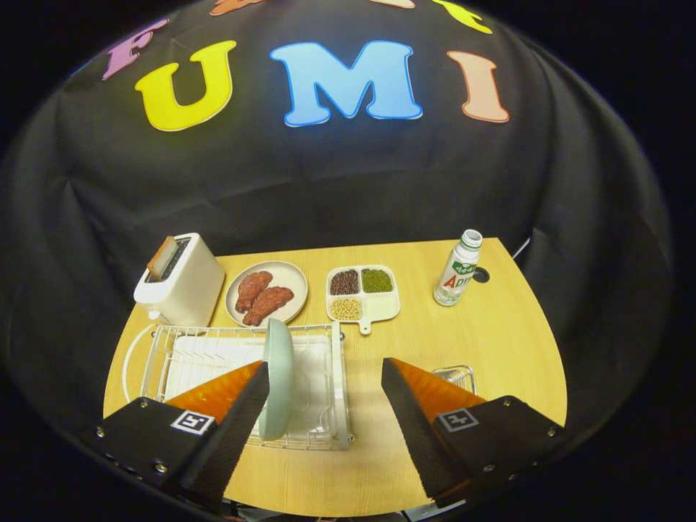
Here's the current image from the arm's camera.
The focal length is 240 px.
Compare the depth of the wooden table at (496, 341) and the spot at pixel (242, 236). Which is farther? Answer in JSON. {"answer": "spot at pixel (242, 236)"}
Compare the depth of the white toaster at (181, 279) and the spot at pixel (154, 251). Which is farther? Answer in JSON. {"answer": "spot at pixel (154, 251)"}
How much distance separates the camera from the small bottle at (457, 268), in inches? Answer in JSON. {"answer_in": 15.6}
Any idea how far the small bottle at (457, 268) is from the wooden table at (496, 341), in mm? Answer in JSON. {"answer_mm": 207}
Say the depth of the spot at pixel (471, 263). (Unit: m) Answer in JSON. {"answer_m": 0.380}
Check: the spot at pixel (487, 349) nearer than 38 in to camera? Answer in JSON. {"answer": true}
